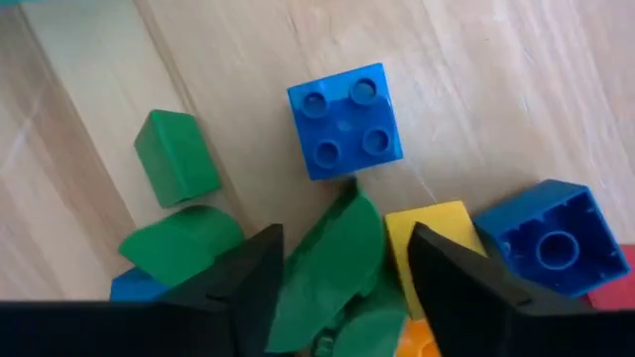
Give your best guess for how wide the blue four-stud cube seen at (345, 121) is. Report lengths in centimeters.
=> About 2.8 centimeters
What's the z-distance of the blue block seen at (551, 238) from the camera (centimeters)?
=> About 10.2 centimeters
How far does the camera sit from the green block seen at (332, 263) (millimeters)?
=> About 93 millimeters
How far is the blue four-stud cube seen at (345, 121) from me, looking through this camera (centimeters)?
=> About 9.4 centimeters
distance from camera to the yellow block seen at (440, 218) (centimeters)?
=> About 10.8 centimeters
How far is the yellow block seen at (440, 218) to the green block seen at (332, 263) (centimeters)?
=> About 4.1 centimeters
